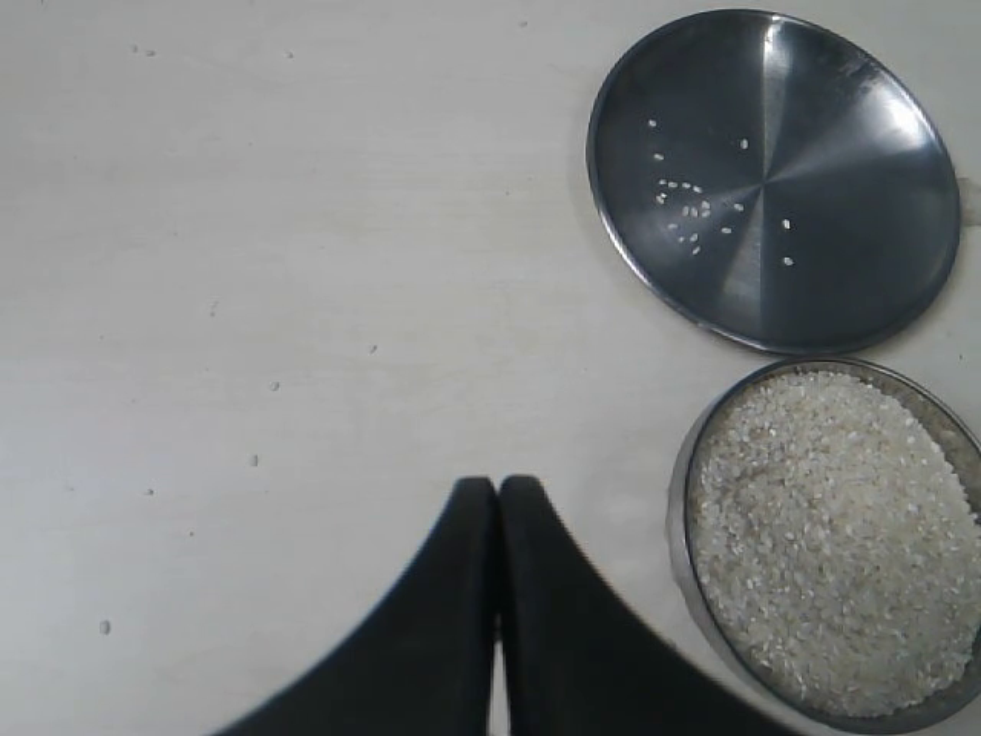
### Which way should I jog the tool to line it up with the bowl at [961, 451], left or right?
Right, as far as I can tell.

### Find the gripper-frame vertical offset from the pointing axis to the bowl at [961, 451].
The gripper should go 0.09 m down.

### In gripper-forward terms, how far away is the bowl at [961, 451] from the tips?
Close to 0.18 m.

